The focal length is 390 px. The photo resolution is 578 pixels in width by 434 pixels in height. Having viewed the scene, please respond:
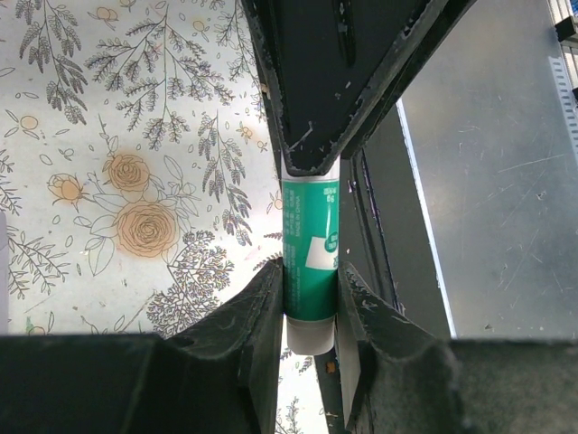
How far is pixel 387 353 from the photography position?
0.063 meters

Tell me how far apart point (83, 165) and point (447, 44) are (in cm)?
42.1

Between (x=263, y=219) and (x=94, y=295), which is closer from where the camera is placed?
(x=94, y=295)

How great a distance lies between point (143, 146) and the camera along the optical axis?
0.287m

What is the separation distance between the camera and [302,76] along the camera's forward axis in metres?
0.106

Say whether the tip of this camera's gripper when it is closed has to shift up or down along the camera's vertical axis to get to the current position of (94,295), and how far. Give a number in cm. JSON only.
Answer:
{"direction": "down", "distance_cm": 3.0}

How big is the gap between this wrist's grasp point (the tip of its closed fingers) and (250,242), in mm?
163

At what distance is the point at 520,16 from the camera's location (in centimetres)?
55.1

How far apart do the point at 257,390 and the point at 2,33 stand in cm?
29.8

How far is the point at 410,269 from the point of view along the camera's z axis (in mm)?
368

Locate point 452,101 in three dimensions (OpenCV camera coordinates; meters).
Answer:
(0.193, -0.136, 0.445)

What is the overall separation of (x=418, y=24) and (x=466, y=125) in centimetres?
40.5

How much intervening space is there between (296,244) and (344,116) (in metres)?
0.044

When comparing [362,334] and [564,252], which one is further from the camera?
[564,252]

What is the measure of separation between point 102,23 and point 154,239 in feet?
0.531

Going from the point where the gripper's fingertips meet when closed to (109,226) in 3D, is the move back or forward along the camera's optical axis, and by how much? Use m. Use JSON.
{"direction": "forward", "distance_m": 0.119}

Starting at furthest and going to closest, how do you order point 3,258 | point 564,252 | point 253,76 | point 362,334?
point 564,252 > point 253,76 > point 3,258 > point 362,334

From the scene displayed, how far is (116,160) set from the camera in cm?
27.7

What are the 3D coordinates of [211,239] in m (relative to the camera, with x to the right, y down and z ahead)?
(-0.057, 0.017, 0.295)

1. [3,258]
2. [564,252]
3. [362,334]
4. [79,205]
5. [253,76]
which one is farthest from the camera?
[564,252]

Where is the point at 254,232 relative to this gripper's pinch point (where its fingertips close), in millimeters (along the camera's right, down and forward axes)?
(-35, -8, 162)

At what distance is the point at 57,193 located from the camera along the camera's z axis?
258 millimetres

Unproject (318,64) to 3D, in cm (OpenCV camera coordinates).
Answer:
(0.8, -4.0, 10.3)

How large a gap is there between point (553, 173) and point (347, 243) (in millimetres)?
370

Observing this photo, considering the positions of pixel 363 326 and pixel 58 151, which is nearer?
pixel 363 326

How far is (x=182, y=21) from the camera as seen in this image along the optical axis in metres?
0.320

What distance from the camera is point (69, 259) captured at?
254mm
